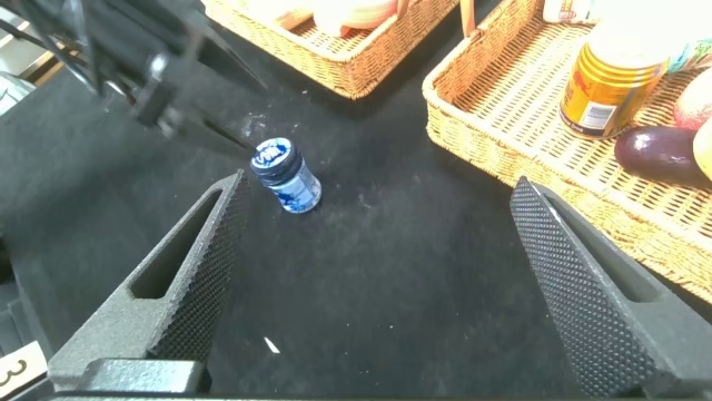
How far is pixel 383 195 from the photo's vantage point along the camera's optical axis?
393mm

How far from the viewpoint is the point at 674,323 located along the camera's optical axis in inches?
2.84

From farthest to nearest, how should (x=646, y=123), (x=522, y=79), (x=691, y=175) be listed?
(x=522, y=79) > (x=646, y=123) > (x=691, y=175)

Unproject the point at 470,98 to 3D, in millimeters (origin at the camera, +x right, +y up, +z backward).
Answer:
(135, 122, -416)

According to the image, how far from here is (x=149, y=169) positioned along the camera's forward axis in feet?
1.631

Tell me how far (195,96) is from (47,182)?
0.257 meters

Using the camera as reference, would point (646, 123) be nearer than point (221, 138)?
No

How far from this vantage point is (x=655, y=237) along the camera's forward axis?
0.269 metres

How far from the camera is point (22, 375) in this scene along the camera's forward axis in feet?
1.409

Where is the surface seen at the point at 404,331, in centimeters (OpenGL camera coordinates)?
(4.6, -11.4, -32.4)

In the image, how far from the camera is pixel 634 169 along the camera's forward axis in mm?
312

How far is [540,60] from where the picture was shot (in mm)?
420

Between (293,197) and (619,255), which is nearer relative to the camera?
(619,255)

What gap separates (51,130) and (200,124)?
1.685 ft

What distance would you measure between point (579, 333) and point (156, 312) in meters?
0.098

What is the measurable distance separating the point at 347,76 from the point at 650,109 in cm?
32.0

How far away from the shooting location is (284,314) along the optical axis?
35.8 cm

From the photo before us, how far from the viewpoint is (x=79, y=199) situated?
504 millimetres

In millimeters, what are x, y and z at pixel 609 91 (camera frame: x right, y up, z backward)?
(216, 95, -302)

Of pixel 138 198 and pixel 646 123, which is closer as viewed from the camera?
pixel 646 123

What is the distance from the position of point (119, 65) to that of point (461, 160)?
0.319 meters

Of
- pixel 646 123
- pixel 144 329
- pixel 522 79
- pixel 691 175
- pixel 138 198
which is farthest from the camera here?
pixel 138 198

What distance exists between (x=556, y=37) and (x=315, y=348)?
0.449 meters
